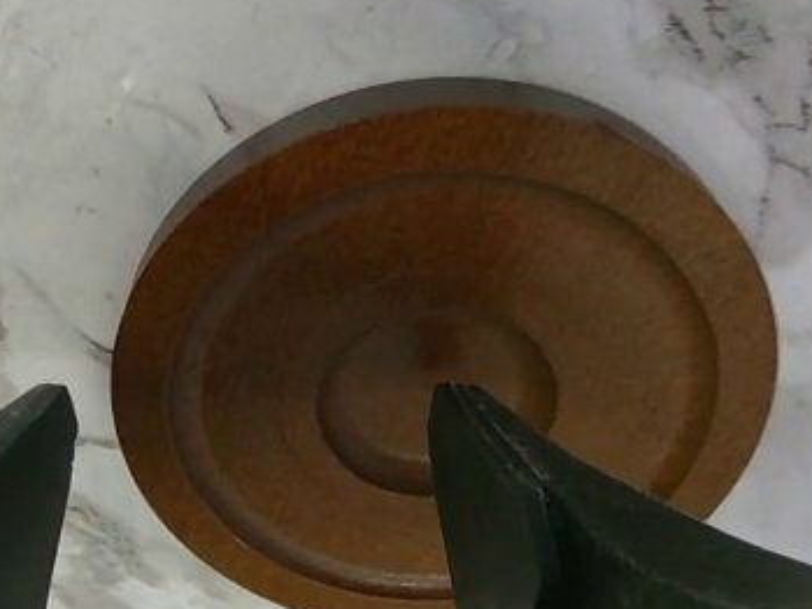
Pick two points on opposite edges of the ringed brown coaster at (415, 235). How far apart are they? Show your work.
True size ≈ 10.5 cm
Edge pixels: (133, 475), (725, 215)
Apparent size = √((725 − 133)² + (475 − 215)²) = 647 px
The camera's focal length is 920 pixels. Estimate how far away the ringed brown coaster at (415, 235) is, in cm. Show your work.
Depth = focal length × true size / apparent size = 920 × 10.5 / 647 = 14.9 cm
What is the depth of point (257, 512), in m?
0.168
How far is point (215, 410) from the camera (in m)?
0.156
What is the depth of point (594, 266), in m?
0.141
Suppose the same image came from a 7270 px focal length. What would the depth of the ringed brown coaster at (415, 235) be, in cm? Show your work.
Depth = focal length × true size / apparent size = 7270 × 10.5 / 647 = 118.0 cm
